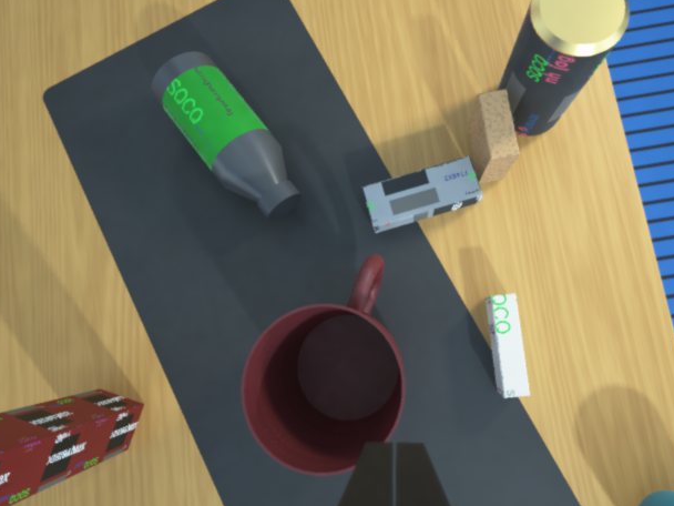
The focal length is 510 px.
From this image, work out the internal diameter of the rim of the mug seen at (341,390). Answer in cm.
Roughly 8 centimeters.
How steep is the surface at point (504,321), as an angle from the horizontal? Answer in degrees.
Roughly 0°.
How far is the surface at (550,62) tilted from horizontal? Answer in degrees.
Roughly 90°.
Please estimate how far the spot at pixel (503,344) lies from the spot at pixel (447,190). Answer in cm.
Roughly 12 centimeters.
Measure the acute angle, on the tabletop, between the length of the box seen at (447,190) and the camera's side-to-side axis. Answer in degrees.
Roughly 15°.
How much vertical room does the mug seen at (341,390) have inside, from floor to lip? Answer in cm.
Roughly 11 centimeters.
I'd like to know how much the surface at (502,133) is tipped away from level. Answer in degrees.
Roughly 0°.
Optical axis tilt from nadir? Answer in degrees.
Roughly 11°.
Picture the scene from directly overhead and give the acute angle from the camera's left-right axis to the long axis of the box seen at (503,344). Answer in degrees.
Roughly 85°.
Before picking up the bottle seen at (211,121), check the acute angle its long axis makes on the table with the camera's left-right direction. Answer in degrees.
Roughly 52°.
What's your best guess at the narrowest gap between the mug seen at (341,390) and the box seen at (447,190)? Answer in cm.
Roughly 3 centimeters.
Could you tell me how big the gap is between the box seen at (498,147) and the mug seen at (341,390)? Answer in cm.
Roughly 10 centimeters.
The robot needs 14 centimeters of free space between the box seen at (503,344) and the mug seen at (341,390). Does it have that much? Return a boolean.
False
